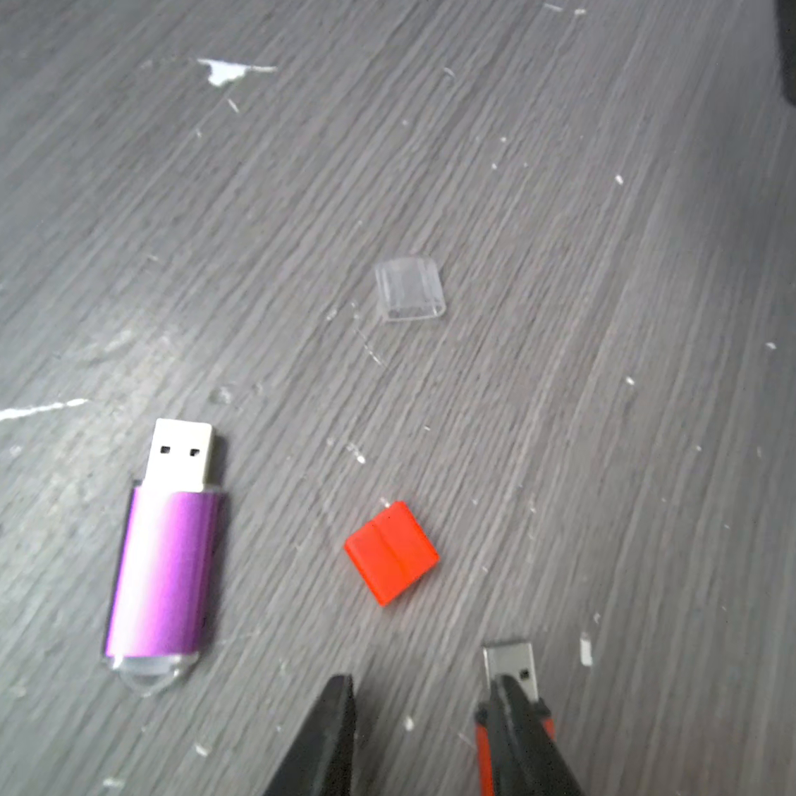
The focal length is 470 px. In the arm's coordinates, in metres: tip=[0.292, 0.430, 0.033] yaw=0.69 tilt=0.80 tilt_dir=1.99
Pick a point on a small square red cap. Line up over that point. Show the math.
Small square red cap: at (391, 550)
Going straight down, the gripper lands at: (417, 682)
Gap right in the image ≈ -0.008 m
Gap up in the image ≈ 0.027 m
Image right, in the arm's axes = (cos(yaw), sin(yaw)) = (cos(0.69), sin(0.69)) = (0.771, 0.637)
Image up, in the arm's axes = (-sin(yaw), cos(yaw)) = (-0.637, 0.771)
Move = gap right · image right + gap up · image up = -0.008 · (0.771, 0.637) + 0.027 · (-0.637, 0.771) = (-0.023, 0.016) m
New position = tip + move = (0.292, 0.430) + (-0.023, 0.016) = (0.269, 0.446) m
Length of the move = √((-0.023)² + 0.016²) = 0.028 m
Lined up already (within 0.02 m)? 0.028 ≥ 0.02, so no
